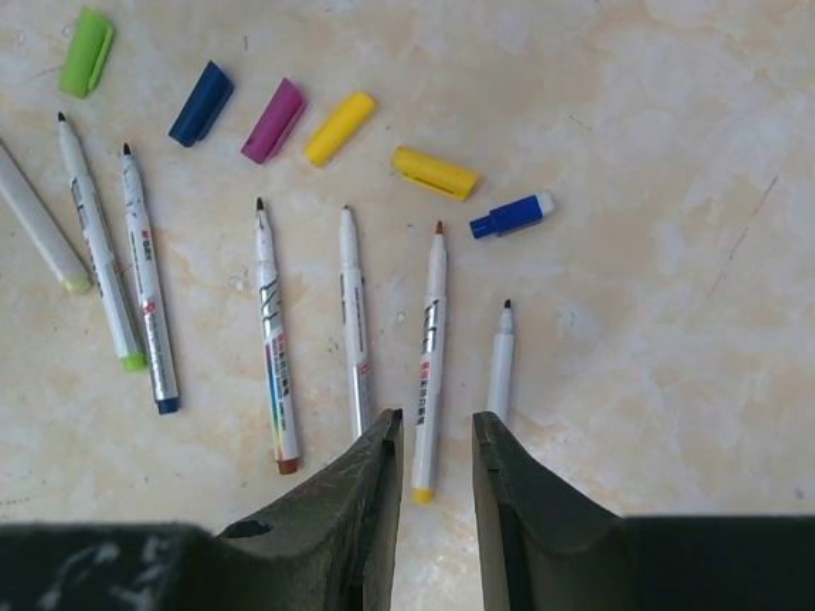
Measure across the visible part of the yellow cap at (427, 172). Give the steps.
Real size ≈ 4.0 cm
Endpoints: (392, 159), (472, 188)
Apparent size = √((472 - 392)² + (188 - 159)²) = 85 px
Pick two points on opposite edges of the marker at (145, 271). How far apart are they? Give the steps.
Real size ≈ 13.5 cm
Endpoints: (124, 145), (169, 413)
Apparent size = √((169 - 124)² + (413 - 145)²) = 272 px
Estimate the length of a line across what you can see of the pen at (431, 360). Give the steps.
Real size ≈ 13.4 cm
Endpoints: (421, 502), (441, 222)
Apparent size = √((441 - 421)² + (502 - 222)²) = 281 px
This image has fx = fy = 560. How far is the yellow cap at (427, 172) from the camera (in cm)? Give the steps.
Distance from the camera = focal length · real size / apparent size = 560 · 4.0 / 85 = 26.4 cm
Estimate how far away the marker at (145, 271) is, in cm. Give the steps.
Distance from the camera = focal length · real size / apparent size = 560 · 13.5 / 272 = 27.8 cm
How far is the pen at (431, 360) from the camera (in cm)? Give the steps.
Distance from the camera = focal length · real size / apparent size = 560 · 13.4 / 281 = 26.7 cm
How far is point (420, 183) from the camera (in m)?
0.27
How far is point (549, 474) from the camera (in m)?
0.10
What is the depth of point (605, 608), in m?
0.05
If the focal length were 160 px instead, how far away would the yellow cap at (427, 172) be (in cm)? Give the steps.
Distance from the camera = focal length · real size / apparent size = 160 · 4.0 / 85 = 7.5 cm
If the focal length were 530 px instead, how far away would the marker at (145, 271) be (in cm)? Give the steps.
Distance from the camera = focal length · real size / apparent size = 530 · 13.5 / 272 = 26.3 cm
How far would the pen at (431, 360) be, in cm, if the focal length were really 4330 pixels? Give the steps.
Distance from the camera = focal length · real size / apparent size = 4330 · 13.4 / 281 = 206.5 cm
